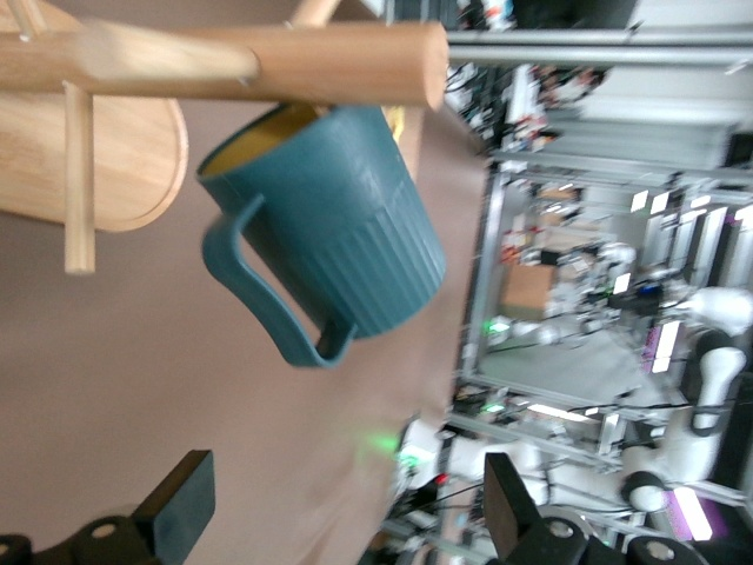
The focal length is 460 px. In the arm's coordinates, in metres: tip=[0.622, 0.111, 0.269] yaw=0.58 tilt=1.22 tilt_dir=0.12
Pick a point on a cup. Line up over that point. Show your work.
Cup: pixel (341, 225)
Spot straight below the gripper: left of the picture
Offset right in the picture ~ 0.040 m
Offset up in the picture ~ 0.073 m
Picture right, in the arm's axes = (cos(yaw), sin(yaw)) = (cos(0.58), sin(0.58)) = (0.836, 0.548)
Picture up, in the arm's axes = (-sin(yaw), cos(yaw)) = (-0.548, 0.836)
Move = offset right * picture right + offset up * picture up = 0.040 * (0.836, 0.548) + 0.073 * (-0.548, 0.836) = (-0.007, 0.083) m
New position = tip + move = (0.622, 0.111) + (-0.007, 0.083) = (0.615, 0.194) m
Distance to move = sqrt((-0.007)**2 + 0.083**2) = 0.083 m
Lined up before the move (within 0.02 m)? 0.083 >= 0.02, so no
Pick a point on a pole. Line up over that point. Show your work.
Pole: pixel (295, 66)
Spot straight below the gripper: left of the picture
Offset right in the picture ~ 0.038 m
Offset up in the picture ~ 0.126 m
Picture right, in the arm's axes = (cos(yaw), sin(yaw)) = (cos(0.58), sin(0.58)) = (0.836, 0.548)
Picture up, in the arm's axes = (-sin(yaw), cos(yaw)) = (-0.548, 0.836)
Move = offset right * picture right + offset up * picture up = 0.038 * (0.836, 0.548) + 0.126 * (-0.548, 0.836) = (-0.037, 0.126) m
New position = tip + move = (0.622, 0.111) + (-0.037, 0.126) = (0.585, 0.237) m
Distance to move = sqrt((-0.037)**2 + 0.126**2) = 0.131 m
Lined up before the move (within 0.02 m)? 0.131 >= 0.02, so no
